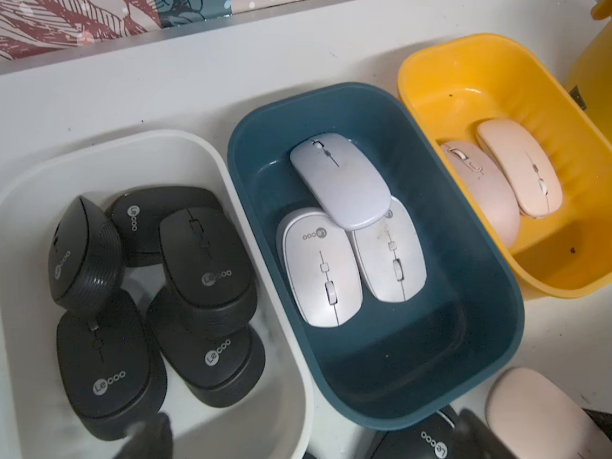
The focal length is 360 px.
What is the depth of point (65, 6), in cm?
38.4
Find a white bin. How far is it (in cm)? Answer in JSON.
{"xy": [239, 447], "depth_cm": 25.8}
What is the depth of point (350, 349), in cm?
29.6
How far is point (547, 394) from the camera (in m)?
0.244
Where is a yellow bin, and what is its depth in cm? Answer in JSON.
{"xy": [477, 77], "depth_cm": 41.3}
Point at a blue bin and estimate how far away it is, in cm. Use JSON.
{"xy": [412, 352], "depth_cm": 30.2}
